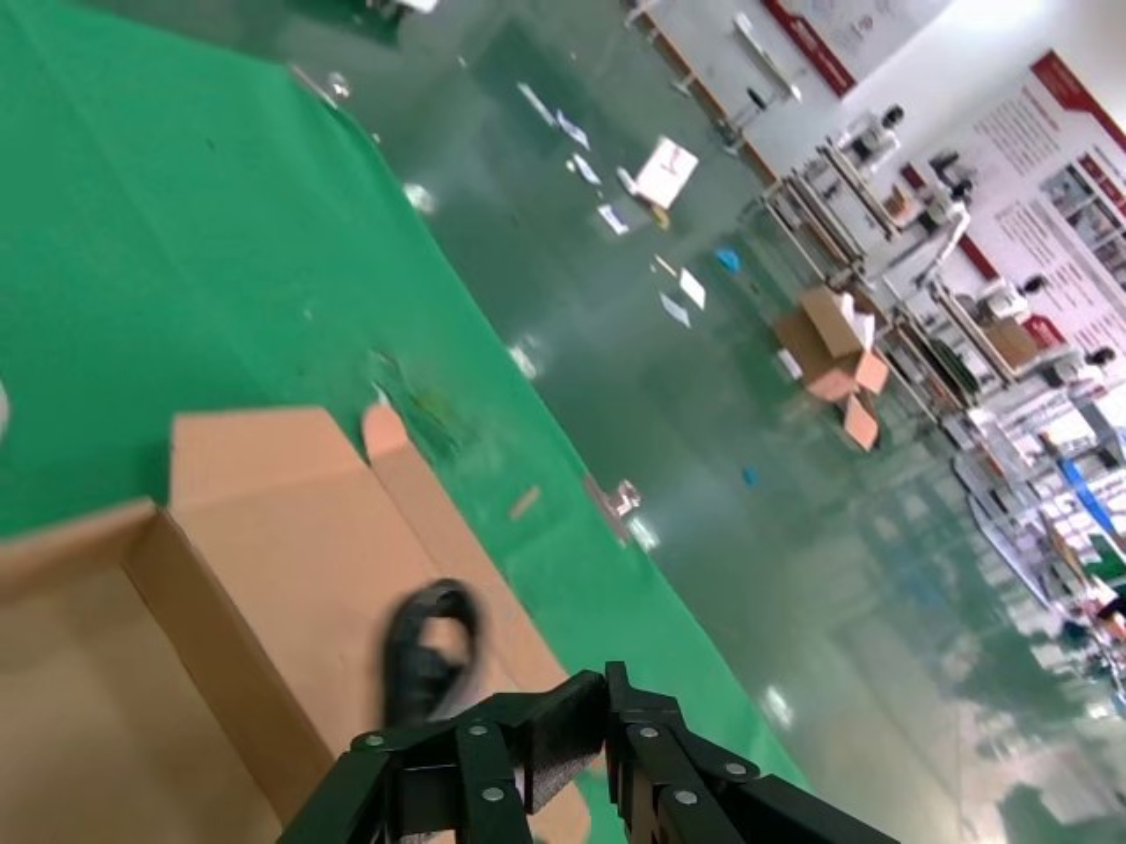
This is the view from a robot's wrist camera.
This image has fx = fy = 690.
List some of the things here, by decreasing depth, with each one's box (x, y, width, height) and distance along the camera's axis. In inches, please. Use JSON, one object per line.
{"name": "red and white poster", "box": [904, 53, 222, 309], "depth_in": 239.0}
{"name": "brown cardboard box", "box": [983, 318, 59, 51], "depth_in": 237.1}
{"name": "brown cardboard box", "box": [774, 308, 114, 95], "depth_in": 154.0}
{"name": "white paper scrap", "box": [853, 313, 23, 37], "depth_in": 152.5}
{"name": "open cardboard box", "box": [774, 287, 116, 163], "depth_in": 152.0}
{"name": "open cardboard box", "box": [0, 408, 565, 436], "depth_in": 13.1}

